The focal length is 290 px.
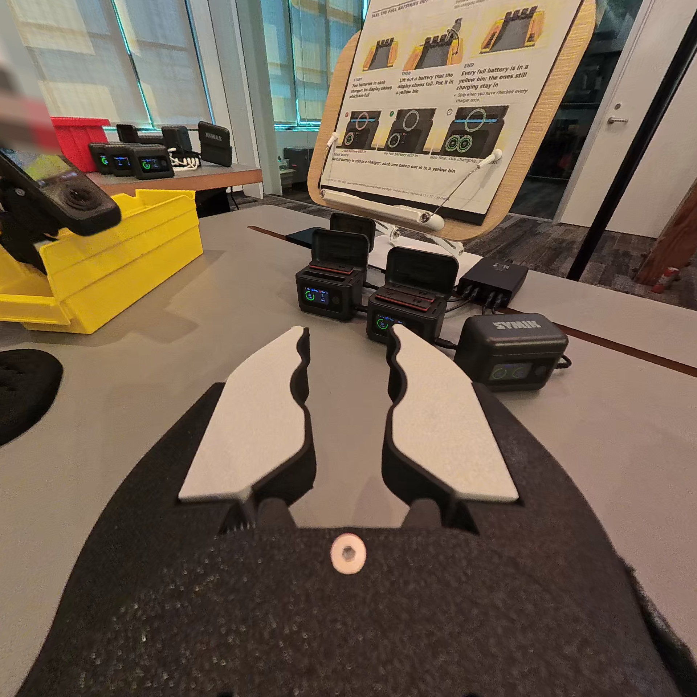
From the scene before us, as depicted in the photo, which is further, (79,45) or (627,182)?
(79,45)

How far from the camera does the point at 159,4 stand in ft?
9.532

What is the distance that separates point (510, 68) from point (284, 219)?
546mm

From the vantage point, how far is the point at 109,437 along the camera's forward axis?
229 mm

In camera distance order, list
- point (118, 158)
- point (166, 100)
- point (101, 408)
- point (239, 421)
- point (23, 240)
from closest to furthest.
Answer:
point (239, 421) < point (101, 408) < point (23, 240) < point (118, 158) < point (166, 100)

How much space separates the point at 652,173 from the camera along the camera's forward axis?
2.623 m

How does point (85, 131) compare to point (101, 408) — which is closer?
point (101, 408)

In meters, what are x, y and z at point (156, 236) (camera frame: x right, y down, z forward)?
(-0.272, -0.158, 0.414)

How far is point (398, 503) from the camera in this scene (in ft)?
0.624

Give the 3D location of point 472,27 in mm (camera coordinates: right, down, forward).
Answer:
(135, -351, 320)

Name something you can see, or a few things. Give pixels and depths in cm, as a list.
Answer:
- grey table (188, 358): 30.5 cm
- red bin (79, 139): 66.4 cm
- black power hub (494, 279): 39.9 cm
- closed charger (509, 350): 23.3 cm
- yellow bins (124, 256): 36.6 cm
- stand (433, 113): 35.2 cm

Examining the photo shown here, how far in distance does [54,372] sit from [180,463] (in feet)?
1.022

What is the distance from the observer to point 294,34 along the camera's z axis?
3.939 m

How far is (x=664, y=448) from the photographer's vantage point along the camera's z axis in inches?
8.78

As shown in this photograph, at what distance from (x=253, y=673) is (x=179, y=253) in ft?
1.787

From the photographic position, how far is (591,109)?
10.436 feet

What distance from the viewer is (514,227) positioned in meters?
3.058

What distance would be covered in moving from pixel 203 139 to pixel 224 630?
3.270 feet
